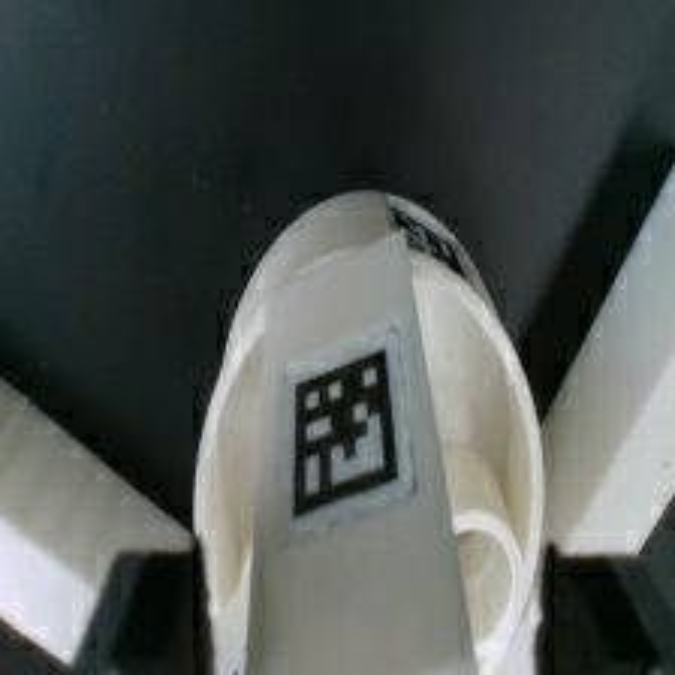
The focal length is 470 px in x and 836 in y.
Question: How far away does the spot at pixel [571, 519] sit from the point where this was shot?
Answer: About 5.6 inches

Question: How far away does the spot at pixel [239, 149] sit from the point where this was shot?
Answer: About 5.6 inches

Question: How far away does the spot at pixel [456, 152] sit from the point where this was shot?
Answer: About 5.7 inches

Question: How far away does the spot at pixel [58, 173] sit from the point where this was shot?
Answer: About 5.7 inches

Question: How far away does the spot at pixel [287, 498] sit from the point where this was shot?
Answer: About 3.4 inches

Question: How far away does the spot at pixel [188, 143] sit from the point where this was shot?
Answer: About 5.6 inches

